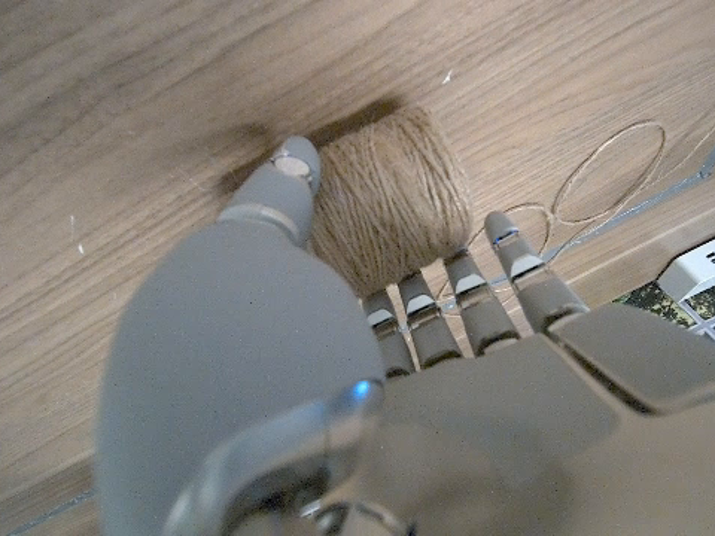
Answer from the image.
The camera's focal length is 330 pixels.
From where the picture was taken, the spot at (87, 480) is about 39 centimeters away.
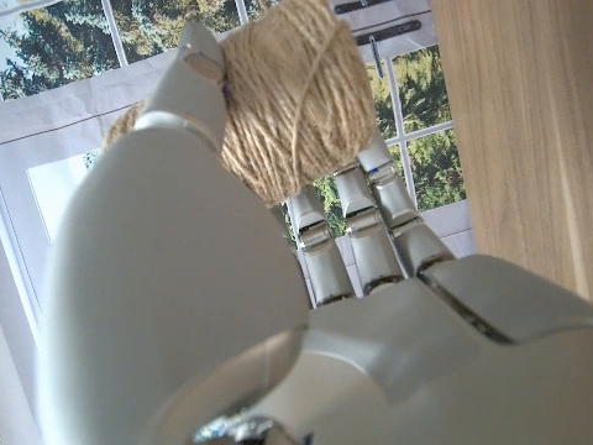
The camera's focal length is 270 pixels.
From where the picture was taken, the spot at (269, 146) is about 10 centimeters away.
